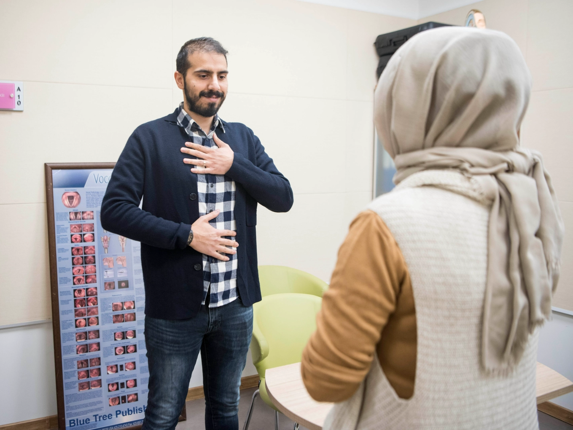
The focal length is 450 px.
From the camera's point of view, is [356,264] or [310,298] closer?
[356,264]

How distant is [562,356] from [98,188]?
2.96 meters

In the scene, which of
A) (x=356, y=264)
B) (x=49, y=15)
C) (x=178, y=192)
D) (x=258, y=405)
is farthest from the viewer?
(x=258, y=405)

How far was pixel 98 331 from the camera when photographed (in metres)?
2.49

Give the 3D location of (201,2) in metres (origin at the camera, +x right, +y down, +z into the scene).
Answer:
(-0.52, -1.29, 2.70)

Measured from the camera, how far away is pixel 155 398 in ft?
5.44

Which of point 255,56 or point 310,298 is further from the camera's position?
point 255,56

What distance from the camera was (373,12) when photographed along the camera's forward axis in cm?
335

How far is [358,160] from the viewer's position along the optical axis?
3.41m

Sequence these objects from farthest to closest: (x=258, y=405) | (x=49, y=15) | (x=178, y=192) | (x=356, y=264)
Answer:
(x=258, y=405) > (x=49, y=15) > (x=178, y=192) > (x=356, y=264)

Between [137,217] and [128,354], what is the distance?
1.35m

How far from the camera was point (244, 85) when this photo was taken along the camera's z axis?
2891mm

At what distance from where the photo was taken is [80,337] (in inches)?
96.2

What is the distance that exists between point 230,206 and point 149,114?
1.20m

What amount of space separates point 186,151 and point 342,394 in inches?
44.4

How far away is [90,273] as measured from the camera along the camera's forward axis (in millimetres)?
2465

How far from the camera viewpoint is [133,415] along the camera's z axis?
2.57 m

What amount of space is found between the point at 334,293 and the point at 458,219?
0.79 ft

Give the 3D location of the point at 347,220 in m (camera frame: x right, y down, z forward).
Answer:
(0.46, 0.04, 3.40)

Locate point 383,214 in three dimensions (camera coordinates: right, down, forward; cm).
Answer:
(16, 0, 75)

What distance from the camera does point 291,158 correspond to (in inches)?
123

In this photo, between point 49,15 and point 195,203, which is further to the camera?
point 49,15

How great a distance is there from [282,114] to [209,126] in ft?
4.30
